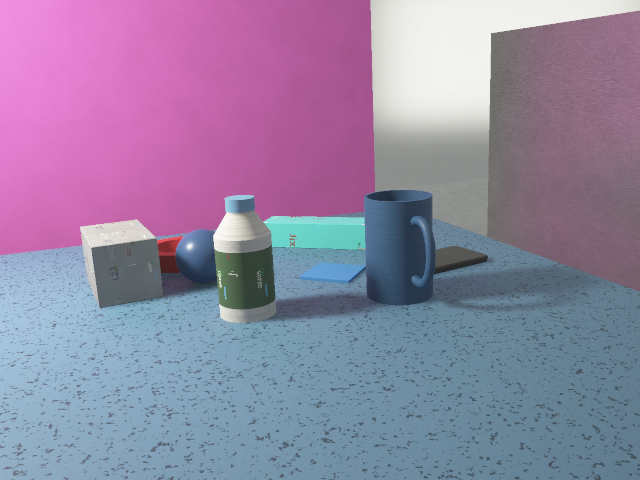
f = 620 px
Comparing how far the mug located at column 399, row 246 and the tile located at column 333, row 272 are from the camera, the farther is the tile.
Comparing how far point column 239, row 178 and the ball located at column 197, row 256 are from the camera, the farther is point column 239, row 178.
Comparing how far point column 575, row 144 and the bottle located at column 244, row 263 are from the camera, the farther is point column 575, row 144.
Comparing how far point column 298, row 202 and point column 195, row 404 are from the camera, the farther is point column 298, row 202.
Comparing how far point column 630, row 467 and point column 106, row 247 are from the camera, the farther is point column 106, row 247.
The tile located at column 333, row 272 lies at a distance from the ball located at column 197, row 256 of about 16.8 centimetres.
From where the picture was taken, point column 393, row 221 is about 64.5 centimetres away.
